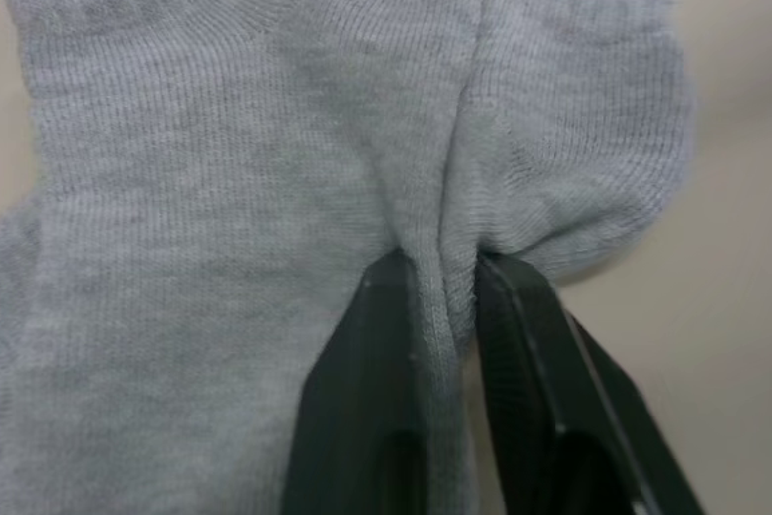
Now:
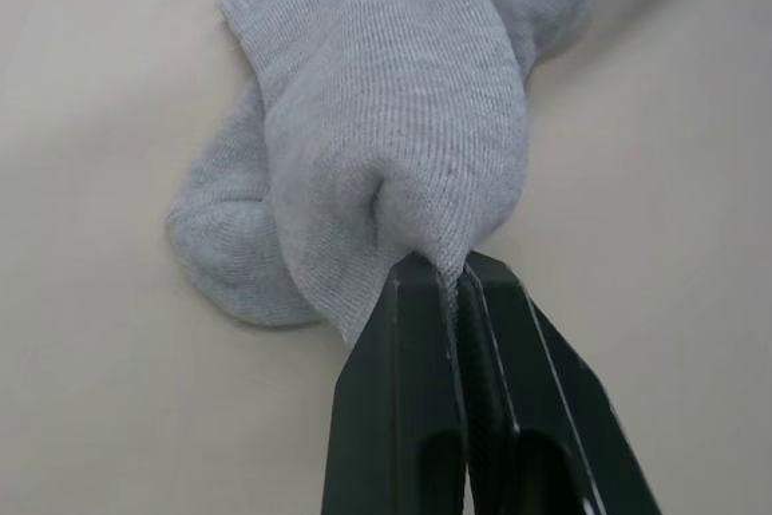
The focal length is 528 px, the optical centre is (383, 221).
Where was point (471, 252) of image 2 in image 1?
on the gripper
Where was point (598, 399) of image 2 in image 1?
on the gripper
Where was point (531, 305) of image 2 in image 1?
on the gripper
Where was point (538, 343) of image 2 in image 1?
on the gripper
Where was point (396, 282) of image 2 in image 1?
on the gripper
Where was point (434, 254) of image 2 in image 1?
moved
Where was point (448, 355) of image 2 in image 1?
on the gripper
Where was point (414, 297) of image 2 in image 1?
on the gripper
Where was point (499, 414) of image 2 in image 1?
on the gripper
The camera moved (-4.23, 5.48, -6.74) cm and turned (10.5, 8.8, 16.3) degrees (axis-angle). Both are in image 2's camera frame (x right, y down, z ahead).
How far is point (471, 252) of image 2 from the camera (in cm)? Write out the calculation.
Same point in image 1: it moves with the camera, so can't triangulate
Depth by eye ≈ 8.6 cm
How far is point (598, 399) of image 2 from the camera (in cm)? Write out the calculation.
Same point in image 1: it moves with the camera, so can't triangulate
Depth by eye ≈ 6.0 cm
